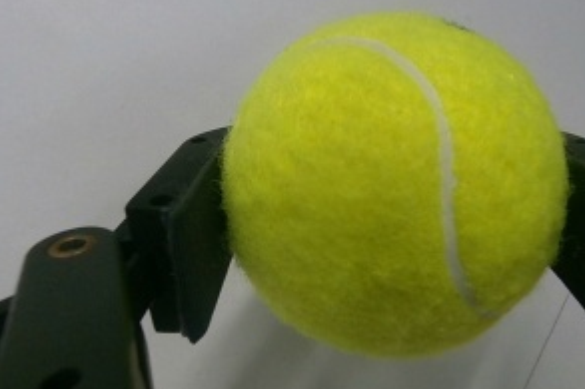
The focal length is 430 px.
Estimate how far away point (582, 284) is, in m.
0.09
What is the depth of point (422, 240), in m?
0.07
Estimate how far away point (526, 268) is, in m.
0.08
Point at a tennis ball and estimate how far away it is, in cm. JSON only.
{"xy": [394, 168], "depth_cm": 7.2}
